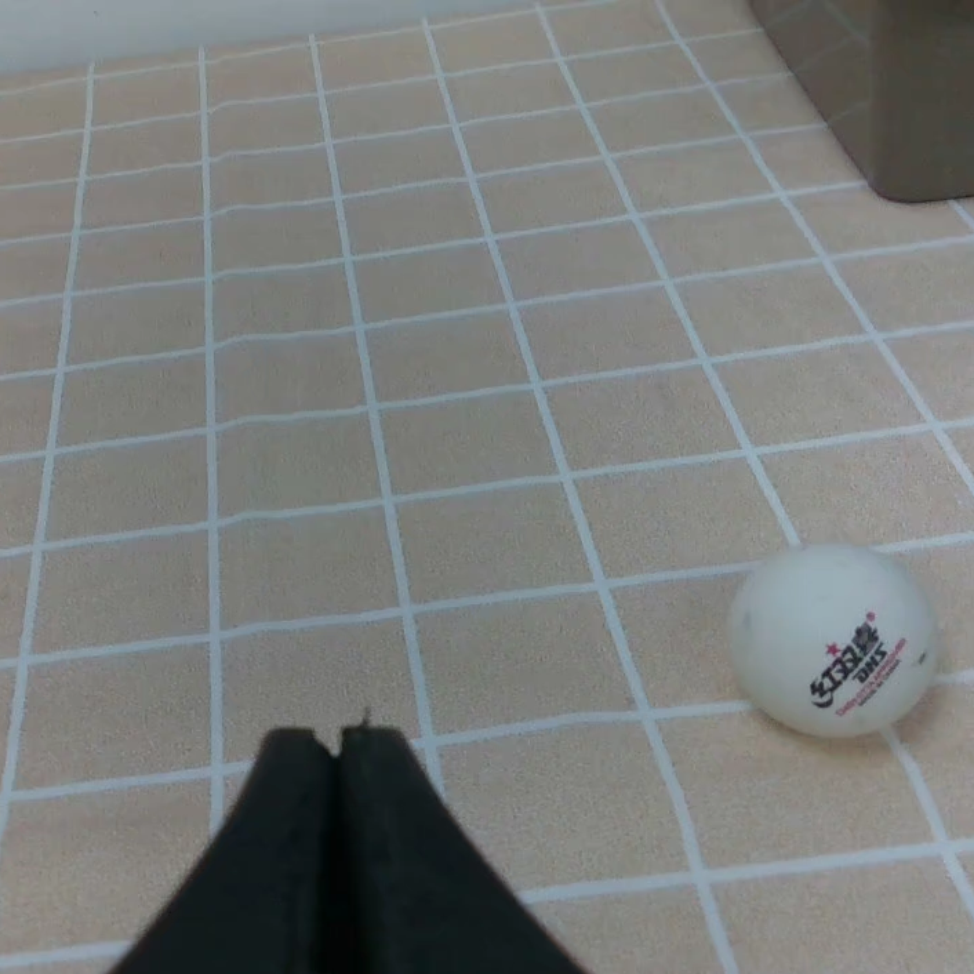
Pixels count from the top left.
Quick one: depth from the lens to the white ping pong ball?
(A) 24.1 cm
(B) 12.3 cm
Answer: A
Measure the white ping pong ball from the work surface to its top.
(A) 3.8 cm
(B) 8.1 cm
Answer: A
